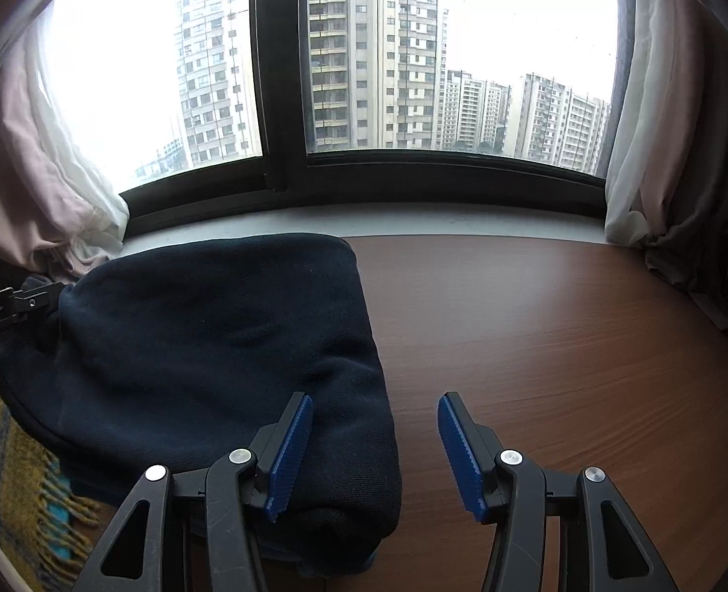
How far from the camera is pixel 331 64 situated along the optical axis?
1.395ft

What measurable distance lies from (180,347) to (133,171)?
0.65 m

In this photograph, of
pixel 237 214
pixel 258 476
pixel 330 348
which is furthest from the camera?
pixel 237 214

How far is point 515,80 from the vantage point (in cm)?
43.0

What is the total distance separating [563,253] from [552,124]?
12.09 inches

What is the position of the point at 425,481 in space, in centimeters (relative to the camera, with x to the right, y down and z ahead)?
(4.6, 14.0, 19.5)

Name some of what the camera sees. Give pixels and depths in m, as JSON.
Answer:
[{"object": "pants", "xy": [214, 352], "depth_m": 0.136}]

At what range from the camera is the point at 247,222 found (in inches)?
20.27

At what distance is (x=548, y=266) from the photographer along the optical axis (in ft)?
1.33

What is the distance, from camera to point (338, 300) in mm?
157

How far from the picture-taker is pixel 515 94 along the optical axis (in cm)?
45.0

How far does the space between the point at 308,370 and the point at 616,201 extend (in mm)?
659

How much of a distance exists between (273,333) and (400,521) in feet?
0.53

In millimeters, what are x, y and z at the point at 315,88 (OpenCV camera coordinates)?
(-90, -380, 454)

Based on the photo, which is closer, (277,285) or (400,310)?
(277,285)

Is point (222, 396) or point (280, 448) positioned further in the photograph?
point (222, 396)

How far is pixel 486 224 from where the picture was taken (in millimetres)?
496

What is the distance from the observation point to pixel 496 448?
0.07 meters
